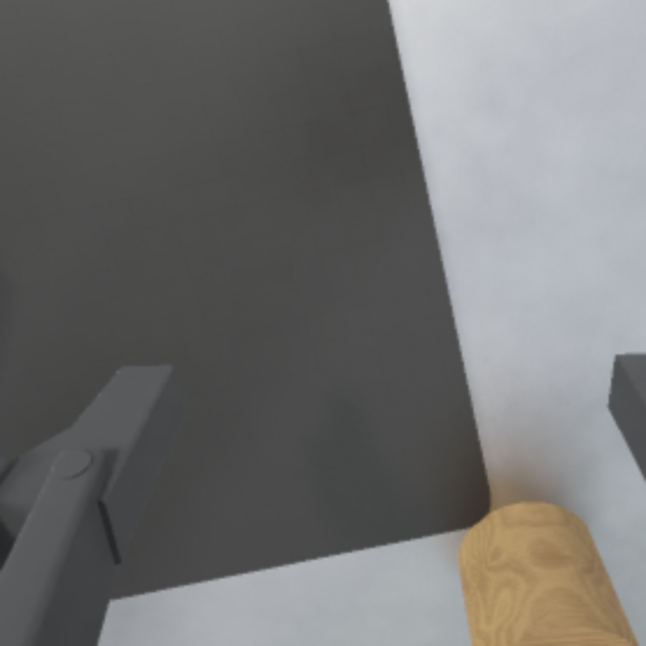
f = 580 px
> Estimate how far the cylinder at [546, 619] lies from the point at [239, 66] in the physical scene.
~21.1 cm
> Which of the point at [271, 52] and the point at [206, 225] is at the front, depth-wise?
It looks like the point at [271, 52] is nearer.
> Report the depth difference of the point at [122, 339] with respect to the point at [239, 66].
The gap is 5.4 cm.
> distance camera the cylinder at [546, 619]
Roughly 22.0 cm.
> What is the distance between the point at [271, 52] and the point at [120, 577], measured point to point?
The distance is about 22.8 cm.
